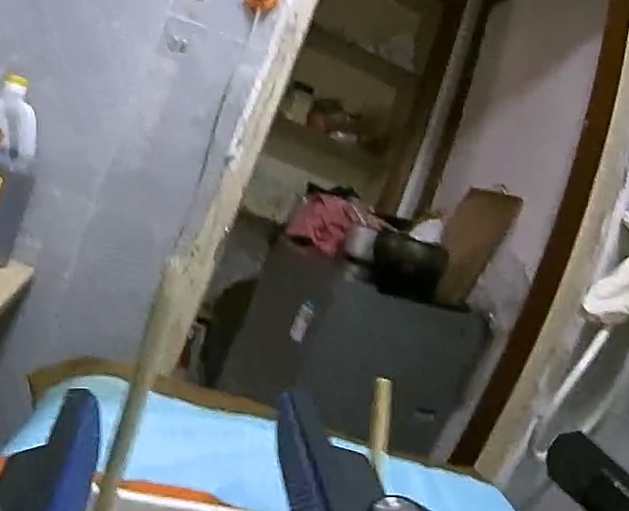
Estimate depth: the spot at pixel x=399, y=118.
2.2 m

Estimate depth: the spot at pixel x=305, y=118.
2.1 m

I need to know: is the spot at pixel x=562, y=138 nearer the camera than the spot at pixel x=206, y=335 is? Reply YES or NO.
YES

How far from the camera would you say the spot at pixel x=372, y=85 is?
2.2 m

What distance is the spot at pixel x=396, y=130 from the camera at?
2.2 m

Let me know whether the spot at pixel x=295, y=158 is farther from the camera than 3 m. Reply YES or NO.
NO

